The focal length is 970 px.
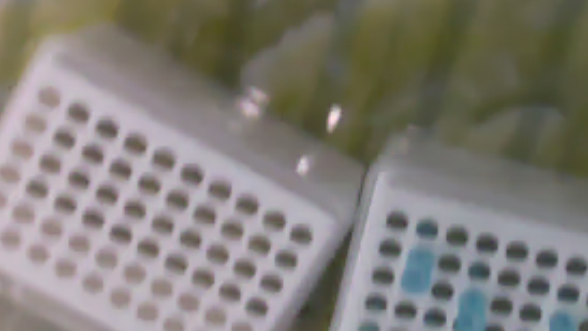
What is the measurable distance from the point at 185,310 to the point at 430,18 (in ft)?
0.446

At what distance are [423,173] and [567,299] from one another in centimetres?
6.5

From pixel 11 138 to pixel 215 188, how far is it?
0.068 meters

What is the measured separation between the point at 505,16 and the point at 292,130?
9.2cm

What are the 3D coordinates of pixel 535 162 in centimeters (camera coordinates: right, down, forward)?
(9.3, -0.1, 36.9)

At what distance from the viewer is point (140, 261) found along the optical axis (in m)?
0.346

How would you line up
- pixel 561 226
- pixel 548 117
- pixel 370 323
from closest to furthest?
pixel 561 226, pixel 370 323, pixel 548 117

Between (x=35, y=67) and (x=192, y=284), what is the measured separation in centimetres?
8.9

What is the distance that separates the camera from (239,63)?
37.8 centimetres

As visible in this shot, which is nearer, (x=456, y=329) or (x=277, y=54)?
(x=456, y=329)

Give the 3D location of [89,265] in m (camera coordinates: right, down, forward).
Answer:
(-0.068, 0.033, 0.350)

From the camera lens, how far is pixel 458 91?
0.366 m

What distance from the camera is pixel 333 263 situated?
1.300 ft

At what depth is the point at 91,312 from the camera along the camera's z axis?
355mm

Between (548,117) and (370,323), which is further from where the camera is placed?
(548,117)

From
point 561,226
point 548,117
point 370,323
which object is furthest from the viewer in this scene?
point 548,117

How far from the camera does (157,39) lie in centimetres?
38.1

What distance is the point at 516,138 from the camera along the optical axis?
0.367 m

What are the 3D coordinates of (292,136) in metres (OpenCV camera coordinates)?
(0.000, -0.011, 0.370)

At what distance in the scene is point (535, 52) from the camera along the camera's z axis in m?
0.356

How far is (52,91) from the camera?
0.334 metres

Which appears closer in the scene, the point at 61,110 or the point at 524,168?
the point at 61,110

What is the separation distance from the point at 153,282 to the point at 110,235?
0.071 feet
